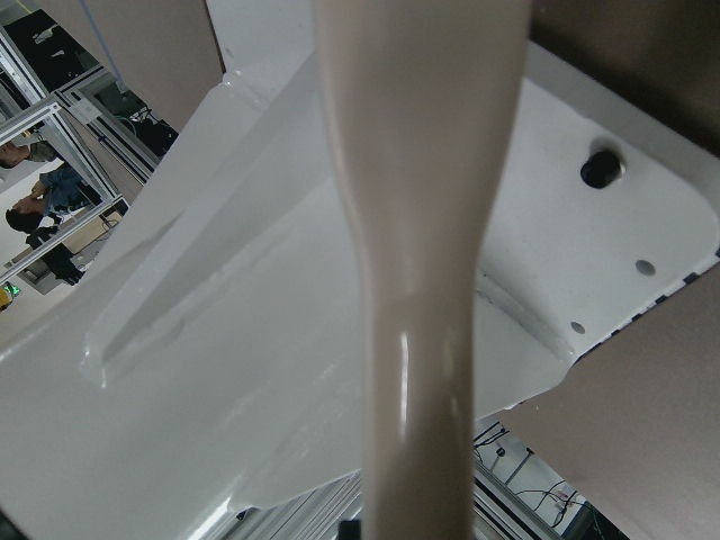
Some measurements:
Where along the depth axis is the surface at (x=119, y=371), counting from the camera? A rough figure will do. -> approx. 18 cm
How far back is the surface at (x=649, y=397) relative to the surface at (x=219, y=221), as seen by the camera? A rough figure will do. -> approx. 7 cm
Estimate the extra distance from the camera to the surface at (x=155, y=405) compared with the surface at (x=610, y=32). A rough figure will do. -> approx. 5 cm
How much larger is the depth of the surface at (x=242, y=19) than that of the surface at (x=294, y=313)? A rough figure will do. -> approx. 5 cm
